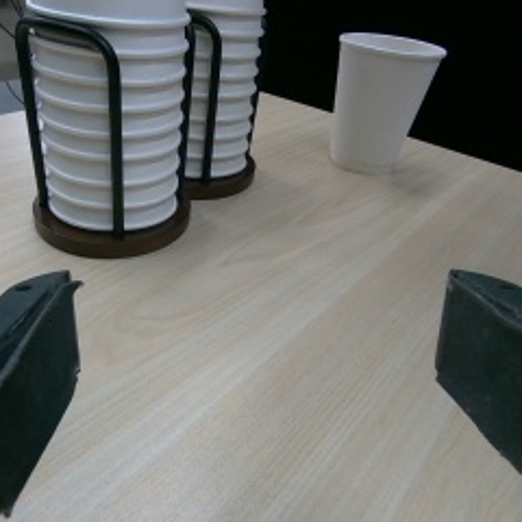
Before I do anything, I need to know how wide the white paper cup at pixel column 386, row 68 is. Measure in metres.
0.070 meters

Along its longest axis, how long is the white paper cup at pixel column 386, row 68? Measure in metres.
0.122 meters

